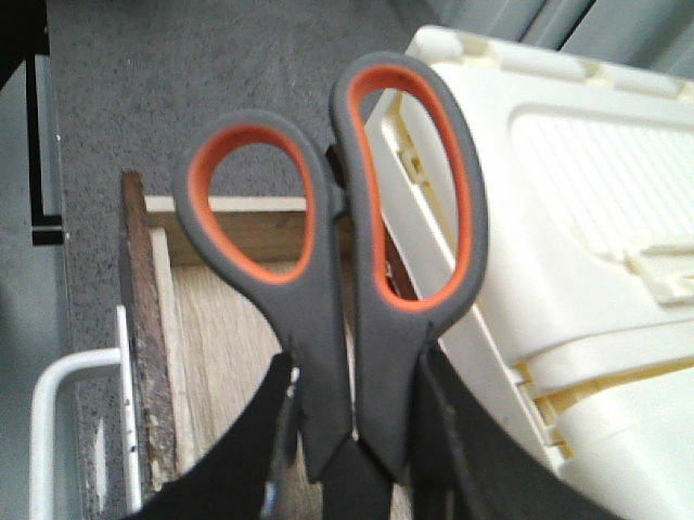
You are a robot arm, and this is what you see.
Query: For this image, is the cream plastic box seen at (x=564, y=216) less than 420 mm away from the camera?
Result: Yes.
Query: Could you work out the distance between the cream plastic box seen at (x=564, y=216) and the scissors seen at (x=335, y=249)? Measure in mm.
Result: Approx. 132 mm.
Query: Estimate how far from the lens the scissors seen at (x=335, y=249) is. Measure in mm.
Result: Approx. 116 mm.
